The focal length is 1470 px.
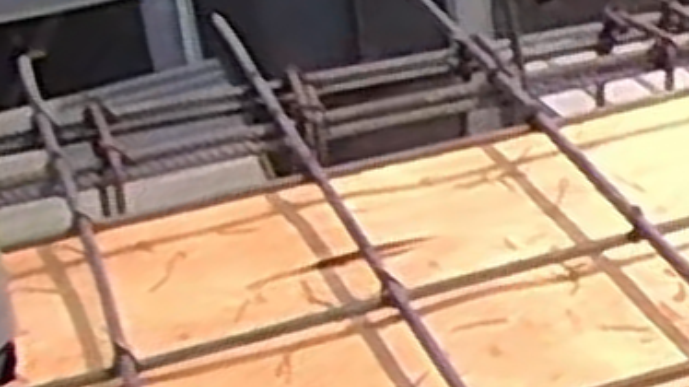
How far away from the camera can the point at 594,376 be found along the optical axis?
651mm

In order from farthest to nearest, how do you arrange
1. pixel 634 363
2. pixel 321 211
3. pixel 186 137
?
pixel 186 137 → pixel 321 211 → pixel 634 363

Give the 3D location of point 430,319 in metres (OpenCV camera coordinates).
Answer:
(0.041, 0.060, 0.700)

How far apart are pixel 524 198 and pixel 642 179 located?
67 mm

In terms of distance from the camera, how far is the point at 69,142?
2.920ft

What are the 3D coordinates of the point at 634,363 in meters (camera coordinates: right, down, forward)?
(0.130, 0.076, 0.654)

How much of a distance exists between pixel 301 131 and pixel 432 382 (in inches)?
10.52

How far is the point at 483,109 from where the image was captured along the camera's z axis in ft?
2.95

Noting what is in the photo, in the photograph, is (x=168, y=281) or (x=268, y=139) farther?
(x=268, y=139)

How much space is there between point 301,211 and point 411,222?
0.206 ft

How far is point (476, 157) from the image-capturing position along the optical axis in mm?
862

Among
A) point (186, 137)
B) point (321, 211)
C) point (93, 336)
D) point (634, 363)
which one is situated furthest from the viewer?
point (186, 137)

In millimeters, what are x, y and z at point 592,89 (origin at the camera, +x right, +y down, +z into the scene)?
(154, -65, 917)

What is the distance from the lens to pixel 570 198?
80.8cm

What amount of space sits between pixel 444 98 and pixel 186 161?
0.534 feet

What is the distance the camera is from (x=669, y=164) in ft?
2.76

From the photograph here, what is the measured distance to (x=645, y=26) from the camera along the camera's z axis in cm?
98.8

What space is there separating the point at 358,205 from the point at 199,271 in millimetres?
101

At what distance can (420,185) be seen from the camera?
33.43 inches

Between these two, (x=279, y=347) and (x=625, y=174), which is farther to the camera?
(x=625, y=174)

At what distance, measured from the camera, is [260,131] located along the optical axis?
0.90 meters

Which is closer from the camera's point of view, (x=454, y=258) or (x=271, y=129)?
(x=454, y=258)

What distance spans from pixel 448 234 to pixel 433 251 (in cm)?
2.7
